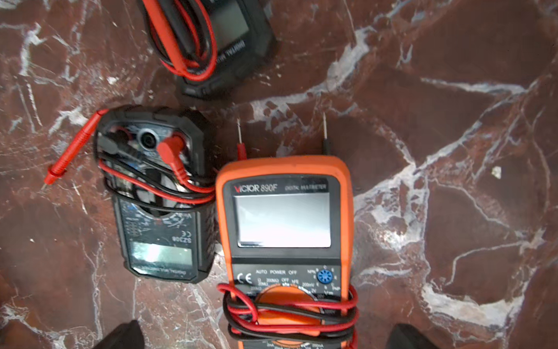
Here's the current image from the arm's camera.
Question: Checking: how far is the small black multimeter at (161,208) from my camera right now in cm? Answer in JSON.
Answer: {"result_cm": 16.3}

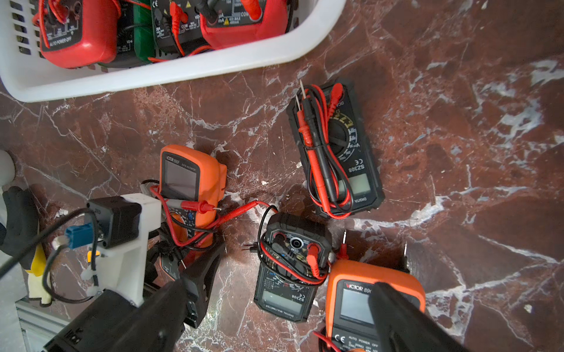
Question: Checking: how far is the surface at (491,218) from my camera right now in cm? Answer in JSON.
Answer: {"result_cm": 18.0}

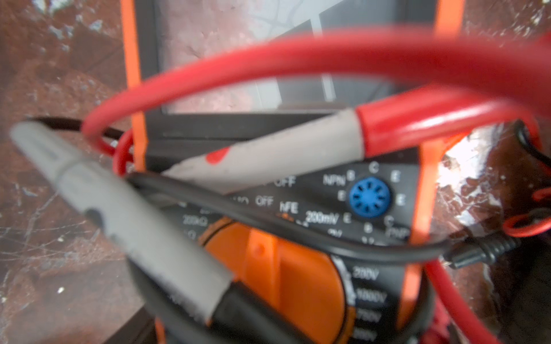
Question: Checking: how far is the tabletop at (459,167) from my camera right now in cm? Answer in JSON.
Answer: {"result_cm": 9.4}

